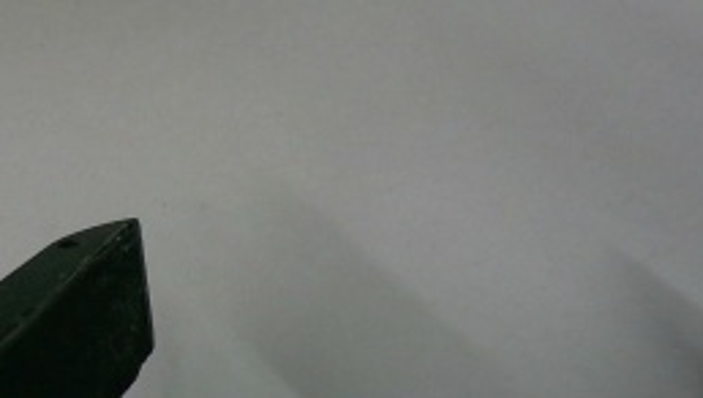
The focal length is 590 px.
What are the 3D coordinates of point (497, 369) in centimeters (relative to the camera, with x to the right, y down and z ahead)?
(2.8, 3.2, 11.0)

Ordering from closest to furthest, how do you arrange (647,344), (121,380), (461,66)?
(121,380) → (647,344) → (461,66)

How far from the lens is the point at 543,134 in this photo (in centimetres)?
12.7

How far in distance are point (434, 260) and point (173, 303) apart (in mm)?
55

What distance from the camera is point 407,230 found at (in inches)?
4.87

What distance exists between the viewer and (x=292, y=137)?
5.38 inches

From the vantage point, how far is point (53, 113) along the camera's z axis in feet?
0.491

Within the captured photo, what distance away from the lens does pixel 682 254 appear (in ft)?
0.370

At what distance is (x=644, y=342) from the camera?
0.354 ft

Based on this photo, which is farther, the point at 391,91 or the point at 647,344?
the point at 391,91

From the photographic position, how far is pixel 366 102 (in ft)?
0.450

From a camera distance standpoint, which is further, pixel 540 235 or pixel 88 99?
pixel 88 99

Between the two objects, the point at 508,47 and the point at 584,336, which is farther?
the point at 508,47

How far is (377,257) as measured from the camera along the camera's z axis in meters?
0.122

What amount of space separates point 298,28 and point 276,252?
0.191 ft

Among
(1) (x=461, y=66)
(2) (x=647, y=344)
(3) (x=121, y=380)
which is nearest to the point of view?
(3) (x=121, y=380)

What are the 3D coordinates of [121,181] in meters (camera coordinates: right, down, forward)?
(-0.053, -0.004, 0.139)

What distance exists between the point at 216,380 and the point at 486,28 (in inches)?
3.90

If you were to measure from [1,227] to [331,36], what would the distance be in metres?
0.089

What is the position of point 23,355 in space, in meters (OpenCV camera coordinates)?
(-0.034, 0.016, 0.064)

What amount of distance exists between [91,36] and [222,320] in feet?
0.284

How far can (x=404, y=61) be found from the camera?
14.0cm

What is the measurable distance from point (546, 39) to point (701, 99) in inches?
1.43
